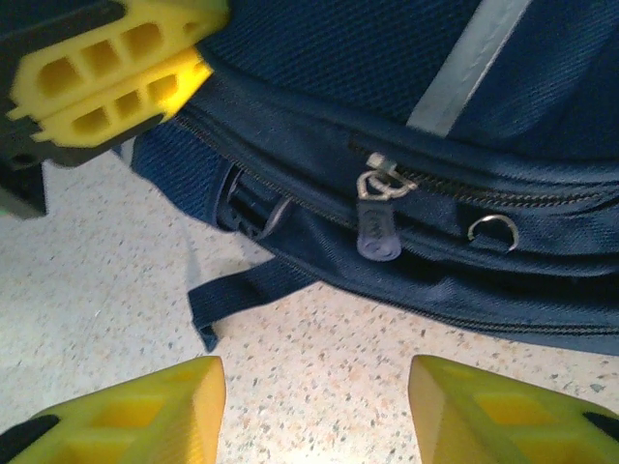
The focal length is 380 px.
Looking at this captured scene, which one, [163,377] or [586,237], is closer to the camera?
[163,377]

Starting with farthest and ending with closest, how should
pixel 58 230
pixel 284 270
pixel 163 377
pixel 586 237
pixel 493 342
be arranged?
1. pixel 58 230
2. pixel 284 270
3. pixel 493 342
4. pixel 586 237
5. pixel 163 377

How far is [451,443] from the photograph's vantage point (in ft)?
0.222

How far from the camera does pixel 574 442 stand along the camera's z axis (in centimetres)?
5.7

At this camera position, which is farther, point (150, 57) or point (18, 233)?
point (18, 233)

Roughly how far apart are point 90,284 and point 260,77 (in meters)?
0.280

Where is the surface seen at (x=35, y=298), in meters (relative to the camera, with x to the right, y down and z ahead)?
(-0.251, 0.057, 0.341)

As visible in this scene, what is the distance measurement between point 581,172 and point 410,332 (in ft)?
0.422

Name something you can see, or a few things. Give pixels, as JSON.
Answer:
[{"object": "metal ring", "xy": [493, 230]}]

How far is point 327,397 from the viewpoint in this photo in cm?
20.4

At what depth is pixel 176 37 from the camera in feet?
0.342

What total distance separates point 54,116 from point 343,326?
0.521 feet

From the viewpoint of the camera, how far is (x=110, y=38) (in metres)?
0.092

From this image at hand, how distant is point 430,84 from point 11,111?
0.101m

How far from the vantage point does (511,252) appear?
0.358ft

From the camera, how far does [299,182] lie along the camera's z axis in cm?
12.4

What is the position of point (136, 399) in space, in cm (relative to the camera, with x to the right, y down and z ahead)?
(-3.3, 3.1, 7.1)

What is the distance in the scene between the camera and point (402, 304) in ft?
0.483
